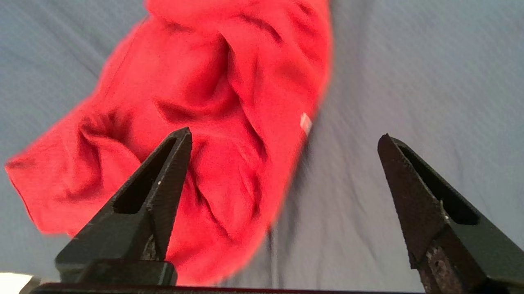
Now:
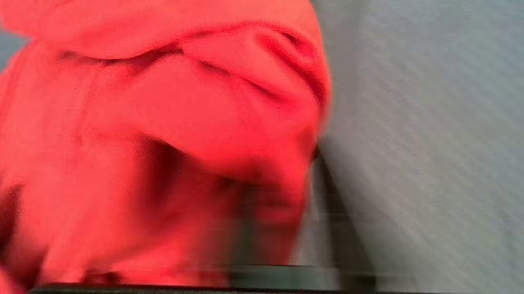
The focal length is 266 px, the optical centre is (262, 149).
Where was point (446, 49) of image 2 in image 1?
[428, 42]
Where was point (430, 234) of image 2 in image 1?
hidden
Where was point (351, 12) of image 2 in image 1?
[365, 13]
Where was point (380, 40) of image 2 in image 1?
[383, 33]
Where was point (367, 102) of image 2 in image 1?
[373, 74]
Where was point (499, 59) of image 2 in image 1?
[463, 50]
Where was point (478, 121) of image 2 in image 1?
[447, 91]
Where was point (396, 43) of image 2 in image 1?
[394, 36]
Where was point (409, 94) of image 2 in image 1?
[402, 70]
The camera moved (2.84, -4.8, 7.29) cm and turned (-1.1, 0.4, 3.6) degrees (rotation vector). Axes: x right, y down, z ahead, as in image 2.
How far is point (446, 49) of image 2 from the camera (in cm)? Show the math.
In image 1: (428, 42)
Lens distortion: small
Without the rotation = (428, 42) rotated by (1.1, -0.4, -3.6) degrees = (420, 26)
Disparity in x = 420 − 446 = -26 px
Pixels from centre = 420 − 262 = 158 px
Depth = (focal length × move right − pixels from centre × move ahead) ÷ disparity = (266 × 2.84 − 158 × 7.29) ÷ (-26) = (755.44 − 1151.82) ÷ (-26) = -396.38 ÷ (-26) = 15.2 cm
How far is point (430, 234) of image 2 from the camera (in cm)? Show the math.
In image 1: hidden, so can't triangulate
Estimated depth ≈ 16.3 cm
